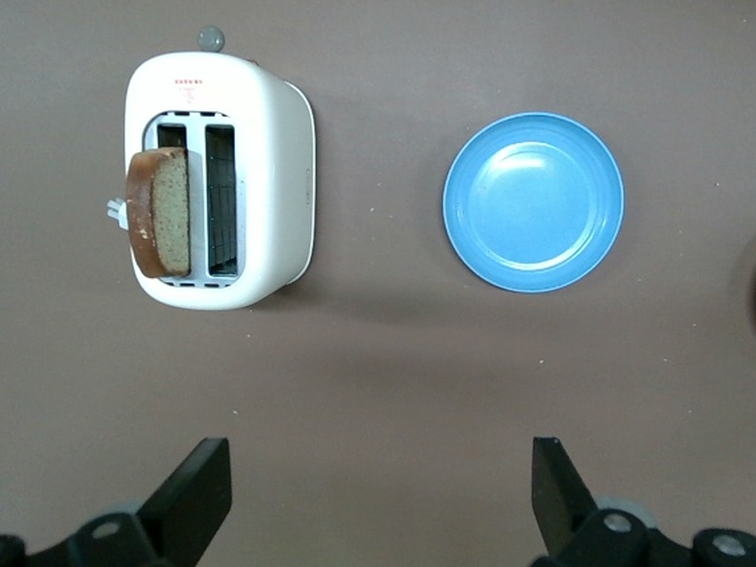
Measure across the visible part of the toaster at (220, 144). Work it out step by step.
Physical size ≈ 21.6 cm
Edge pixels: (220, 53), (220, 309)
Size in the image = 309 − 53 = 256 px
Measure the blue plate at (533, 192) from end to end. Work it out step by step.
Physical size ≈ 19.6 cm
Edge pixels: (469, 267), (597, 138)
Size in the image = √((597 − 469)² + (267 − 138)²) = 182 px
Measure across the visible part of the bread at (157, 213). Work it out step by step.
Physical size ≈ 9.9 cm
Edge pixels: (155, 149), (160, 276)
Size in the image = √((160 − 155)² + (276 − 149)²) = 127 px
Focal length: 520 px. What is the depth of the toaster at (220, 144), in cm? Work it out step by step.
Distance from the camera = focal length × physical size / size in the image = 520 × 21.6 / 256 = 43.9 cm
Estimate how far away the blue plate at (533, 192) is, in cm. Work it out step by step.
Distance from the camera = focal length × physical size / size in the image = 520 × 19.6 / 182 = 56.0 cm
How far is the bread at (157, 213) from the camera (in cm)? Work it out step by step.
Distance from the camera = focal length × physical size / size in the image = 520 × 9.9 / 127 = 40.5 cm
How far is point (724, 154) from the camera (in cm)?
57.2
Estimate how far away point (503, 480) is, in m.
0.635
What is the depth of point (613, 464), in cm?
62.8
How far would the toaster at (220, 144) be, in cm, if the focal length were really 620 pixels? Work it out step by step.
Distance from the camera = focal length × physical size / size in the image = 620 × 21.6 / 256 = 52.3 cm
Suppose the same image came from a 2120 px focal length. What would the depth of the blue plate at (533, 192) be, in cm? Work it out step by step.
Distance from the camera = focal length × physical size / size in the image = 2120 × 19.6 / 182 = 228.3 cm
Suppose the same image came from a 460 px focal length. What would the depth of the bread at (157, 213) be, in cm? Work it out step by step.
Distance from the camera = focal length × physical size / size in the image = 460 × 9.9 / 127 = 35.9 cm
